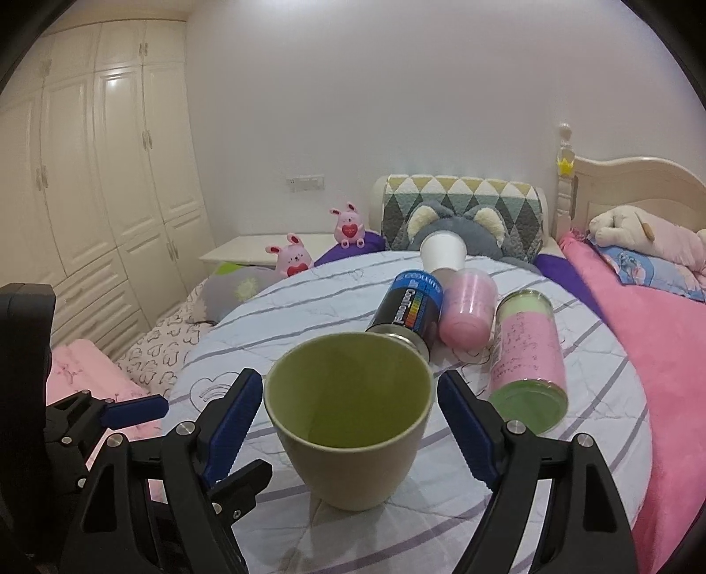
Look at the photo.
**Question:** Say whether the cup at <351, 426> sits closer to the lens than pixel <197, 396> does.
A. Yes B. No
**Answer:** A. Yes

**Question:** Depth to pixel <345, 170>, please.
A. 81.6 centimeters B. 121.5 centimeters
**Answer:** B. 121.5 centimeters

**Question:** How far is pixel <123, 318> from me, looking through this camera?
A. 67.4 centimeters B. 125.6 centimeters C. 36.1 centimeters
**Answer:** B. 125.6 centimeters

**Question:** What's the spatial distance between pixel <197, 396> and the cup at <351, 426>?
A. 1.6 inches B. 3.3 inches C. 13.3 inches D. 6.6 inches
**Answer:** D. 6.6 inches

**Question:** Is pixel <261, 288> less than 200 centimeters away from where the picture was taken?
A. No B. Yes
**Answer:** B. Yes

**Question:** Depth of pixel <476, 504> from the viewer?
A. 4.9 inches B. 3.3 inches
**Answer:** A. 4.9 inches

